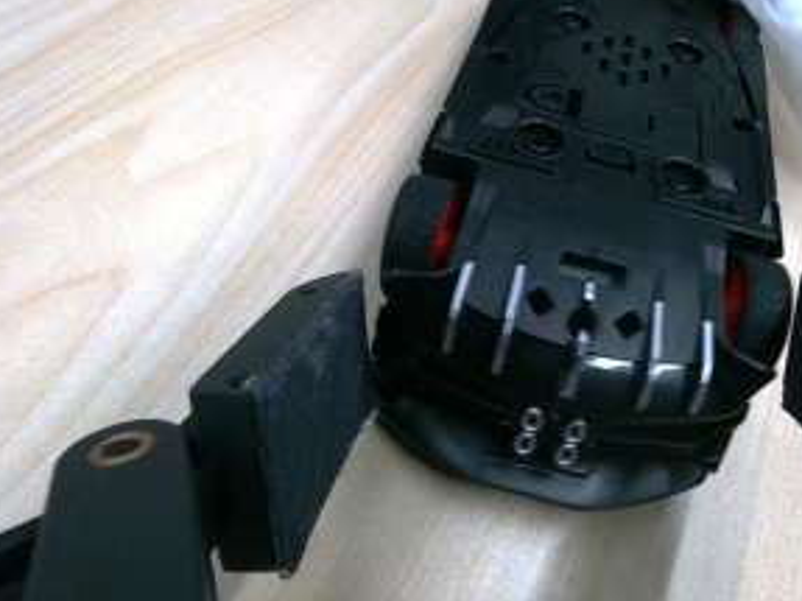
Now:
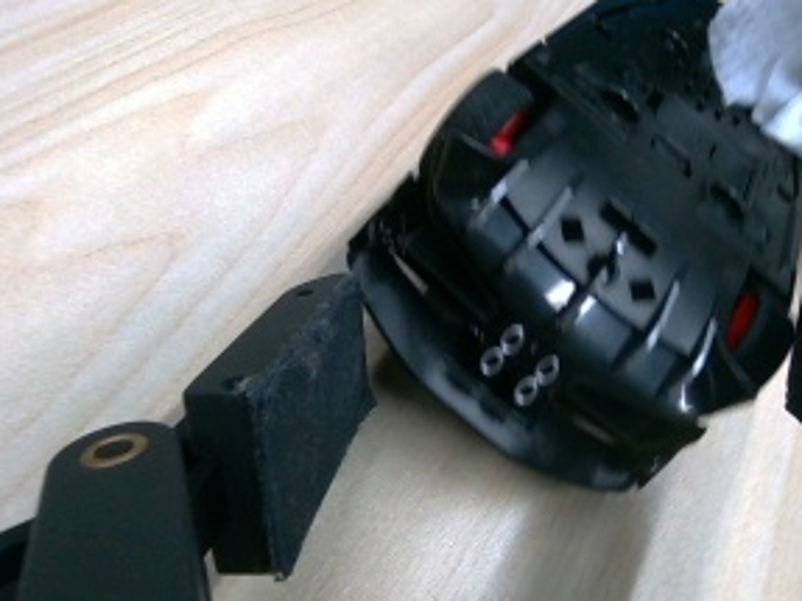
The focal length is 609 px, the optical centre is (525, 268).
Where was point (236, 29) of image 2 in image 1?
[170, 59]
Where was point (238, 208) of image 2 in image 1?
[180, 235]
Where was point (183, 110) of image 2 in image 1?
[120, 146]
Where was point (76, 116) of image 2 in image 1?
[16, 164]
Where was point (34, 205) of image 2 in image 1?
out of view
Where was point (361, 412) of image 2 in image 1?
on the gripper
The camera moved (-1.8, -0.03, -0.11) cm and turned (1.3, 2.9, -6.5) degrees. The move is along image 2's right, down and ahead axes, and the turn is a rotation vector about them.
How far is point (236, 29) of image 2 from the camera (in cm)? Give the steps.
Same point in image 1: (170, 59)
Lens distortion: small
Corrected for the turn = (170, 59) rotated by (-1.3, -2.9, 6.5) degrees = (157, 27)
Parallax in x = 157 - 236 = -79 px
Pixels from centre = 157 - 525 = -368 px
Depth = (focal length × move right - pixels from centre × move ahead) / parallax = (609 × (-1.8) - (-368) × (-0.11)) / (-79) = (-1096.2 - 40.48) / (-79) = -1136.68 / (-79) = 14.4 cm
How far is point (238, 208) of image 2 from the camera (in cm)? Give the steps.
Same point in image 1: (180, 235)
Lens distortion: small
Corrected for the turn = (180, 235) rotated by (-1.3, -2.9, 6.5) degrees = (144, 206)
Parallax in x = 144 - 238 = -94 px
Pixels from centre = 144 - 525 = -381 px
Depth = (focal length × move right - pixels from centre × move ahead) / parallax = (609 × (-1.8) - (-381) × (-0.11)) / (-94) = (-1096.2 - 41.91) / (-94) = -1138.11 / (-94) = 12.1 cm
